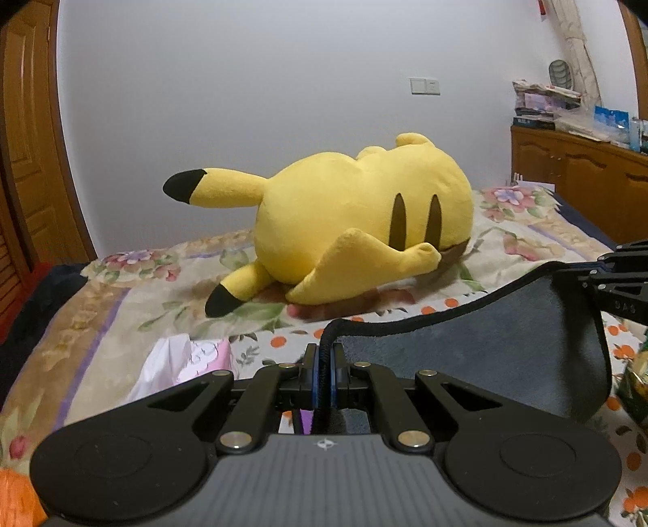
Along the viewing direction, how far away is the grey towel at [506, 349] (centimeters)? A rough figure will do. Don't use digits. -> twenty centimetres
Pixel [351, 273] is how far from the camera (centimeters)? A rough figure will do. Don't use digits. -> thirty-nine centimetres
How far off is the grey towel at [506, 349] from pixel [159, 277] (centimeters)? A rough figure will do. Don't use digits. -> sixty-six centimetres
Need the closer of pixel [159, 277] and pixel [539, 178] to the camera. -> pixel [159, 277]
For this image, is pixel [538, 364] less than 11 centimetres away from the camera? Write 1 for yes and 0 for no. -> 0
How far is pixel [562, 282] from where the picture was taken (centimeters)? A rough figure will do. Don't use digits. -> twenty-one centimetres
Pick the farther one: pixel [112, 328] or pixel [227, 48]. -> pixel [227, 48]
